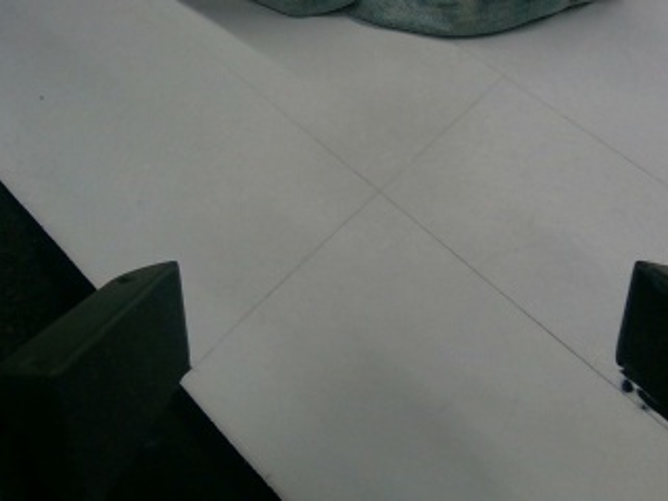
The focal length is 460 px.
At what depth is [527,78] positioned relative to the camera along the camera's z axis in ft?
0.719

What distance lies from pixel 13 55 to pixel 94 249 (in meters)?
0.119

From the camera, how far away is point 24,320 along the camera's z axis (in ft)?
0.585

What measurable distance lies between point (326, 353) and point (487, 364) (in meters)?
0.060

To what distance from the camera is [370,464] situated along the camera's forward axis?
155 millimetres

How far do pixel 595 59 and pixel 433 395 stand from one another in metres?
0.189

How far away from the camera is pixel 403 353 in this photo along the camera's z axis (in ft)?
0.556

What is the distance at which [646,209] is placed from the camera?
0.190 meters

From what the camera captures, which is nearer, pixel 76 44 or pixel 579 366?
pixel 579 366

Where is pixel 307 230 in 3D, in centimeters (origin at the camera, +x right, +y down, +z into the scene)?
(-1.0, -0.8, 19.0)

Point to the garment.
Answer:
[439, 11]

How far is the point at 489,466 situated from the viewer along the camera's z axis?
0.502ft

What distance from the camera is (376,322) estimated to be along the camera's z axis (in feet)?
0.573

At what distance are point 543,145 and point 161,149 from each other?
6.85 inches

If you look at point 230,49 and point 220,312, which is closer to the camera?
point 220,312

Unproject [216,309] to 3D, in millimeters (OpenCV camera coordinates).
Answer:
(-45, 23, 179)

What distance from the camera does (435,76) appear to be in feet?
0.723

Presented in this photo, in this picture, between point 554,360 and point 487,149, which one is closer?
point 554,360
